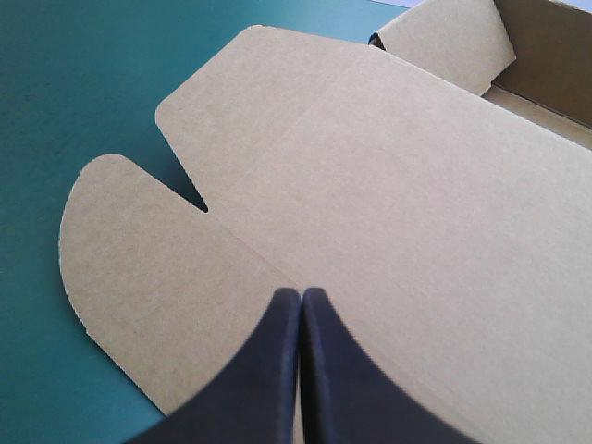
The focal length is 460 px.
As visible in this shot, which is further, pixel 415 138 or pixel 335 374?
pixel 415 138

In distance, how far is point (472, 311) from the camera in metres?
0.26

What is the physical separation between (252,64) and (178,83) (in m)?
0.12

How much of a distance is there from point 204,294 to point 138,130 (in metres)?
0.19

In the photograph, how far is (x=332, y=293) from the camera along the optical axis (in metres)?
0.27

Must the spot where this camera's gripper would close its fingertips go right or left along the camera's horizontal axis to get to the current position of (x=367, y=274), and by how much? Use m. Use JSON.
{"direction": "right", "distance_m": 0.042}

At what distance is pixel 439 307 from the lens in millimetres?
259

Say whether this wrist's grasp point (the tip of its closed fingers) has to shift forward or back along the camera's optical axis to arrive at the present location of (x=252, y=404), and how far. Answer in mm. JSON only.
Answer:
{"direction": "back", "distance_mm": 54}

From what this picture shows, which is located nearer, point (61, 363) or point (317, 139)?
point (61, 363)

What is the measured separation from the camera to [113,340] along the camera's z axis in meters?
0.27

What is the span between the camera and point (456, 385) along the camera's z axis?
0.785 feet

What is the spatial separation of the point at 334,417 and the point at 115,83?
444 millimetres

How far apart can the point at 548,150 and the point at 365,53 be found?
14.8 centimetres

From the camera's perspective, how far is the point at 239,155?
327 mm

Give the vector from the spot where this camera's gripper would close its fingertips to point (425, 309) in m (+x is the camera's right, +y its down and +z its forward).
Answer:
(0.072, 0.029, 0.137)

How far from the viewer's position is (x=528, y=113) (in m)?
0.47

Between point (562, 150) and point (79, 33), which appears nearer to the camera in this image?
point (562, 150)

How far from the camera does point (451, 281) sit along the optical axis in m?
0.27

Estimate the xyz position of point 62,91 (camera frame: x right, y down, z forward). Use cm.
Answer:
(-21.6, -10.2, 42.9)

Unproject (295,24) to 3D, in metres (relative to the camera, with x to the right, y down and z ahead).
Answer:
(0.001, -0.216, 0.563)

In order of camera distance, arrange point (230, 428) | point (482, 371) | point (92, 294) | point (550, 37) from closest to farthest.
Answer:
point (230, 428) < point (482, 371) < point (92, 294) < point (550, 37)

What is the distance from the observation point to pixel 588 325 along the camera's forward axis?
0.24 m

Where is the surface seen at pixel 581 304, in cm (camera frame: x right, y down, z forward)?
(15.6, 5.7, 25.0)

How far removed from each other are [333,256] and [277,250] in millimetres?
35

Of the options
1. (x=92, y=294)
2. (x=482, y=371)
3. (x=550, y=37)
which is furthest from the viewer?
(x=550, y=37)

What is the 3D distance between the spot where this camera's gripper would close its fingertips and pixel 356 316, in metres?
0.15

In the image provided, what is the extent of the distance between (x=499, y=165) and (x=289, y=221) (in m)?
0.14
